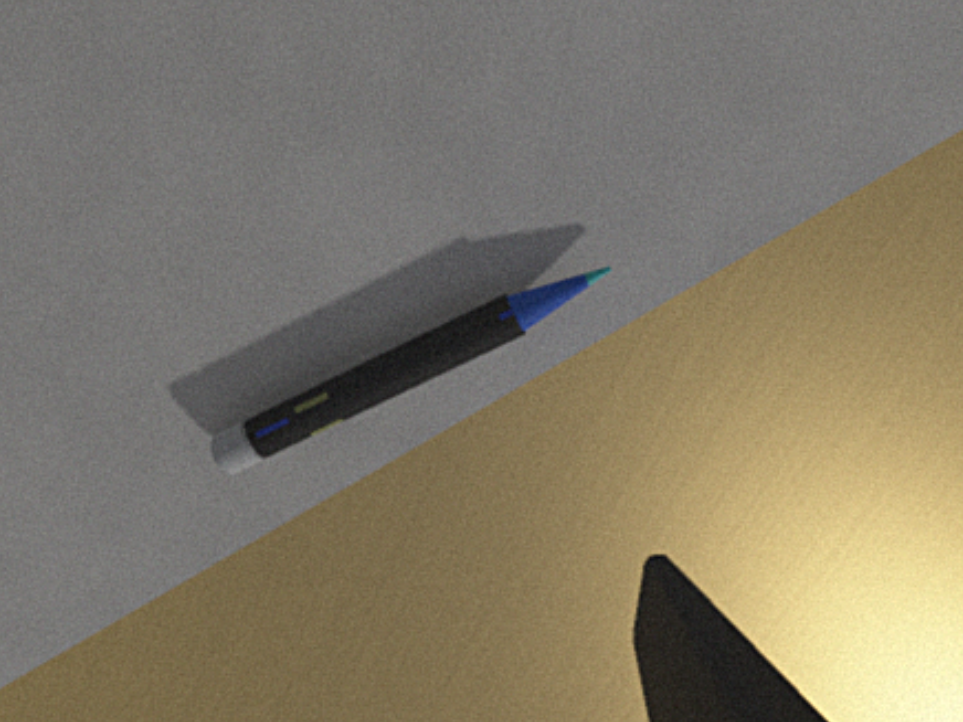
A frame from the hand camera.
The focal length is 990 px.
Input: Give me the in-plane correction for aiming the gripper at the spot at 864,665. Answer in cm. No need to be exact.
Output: right: 14 centimetres, down: 13 centimetres
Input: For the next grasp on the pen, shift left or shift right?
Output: right
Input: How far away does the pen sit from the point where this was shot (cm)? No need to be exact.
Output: approximately 22 centimetres
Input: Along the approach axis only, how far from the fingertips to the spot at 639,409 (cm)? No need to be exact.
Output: approximately 12 centimetres
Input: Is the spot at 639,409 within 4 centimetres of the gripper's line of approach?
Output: no
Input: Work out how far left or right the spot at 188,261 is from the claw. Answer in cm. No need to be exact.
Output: left: 3 centimetres
